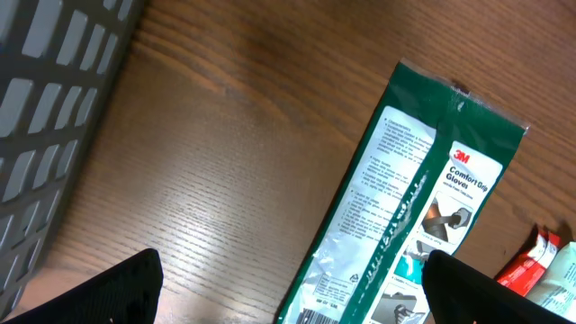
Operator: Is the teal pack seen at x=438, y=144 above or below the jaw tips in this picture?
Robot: above
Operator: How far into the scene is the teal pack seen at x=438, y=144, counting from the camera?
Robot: 25.6cm
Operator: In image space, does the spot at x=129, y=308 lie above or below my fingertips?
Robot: below
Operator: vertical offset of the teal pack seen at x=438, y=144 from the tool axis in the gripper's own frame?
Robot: 2.6cm down
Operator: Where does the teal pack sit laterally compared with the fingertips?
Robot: 13.1cm right
